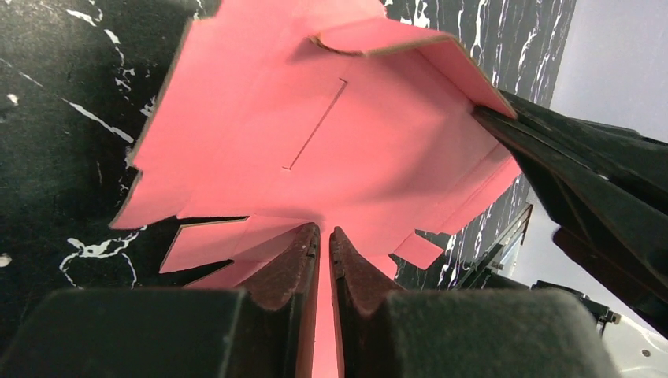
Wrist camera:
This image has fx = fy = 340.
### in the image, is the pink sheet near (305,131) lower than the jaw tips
no

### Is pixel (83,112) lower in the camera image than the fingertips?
no

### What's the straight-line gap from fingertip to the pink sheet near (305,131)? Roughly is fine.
5 cm

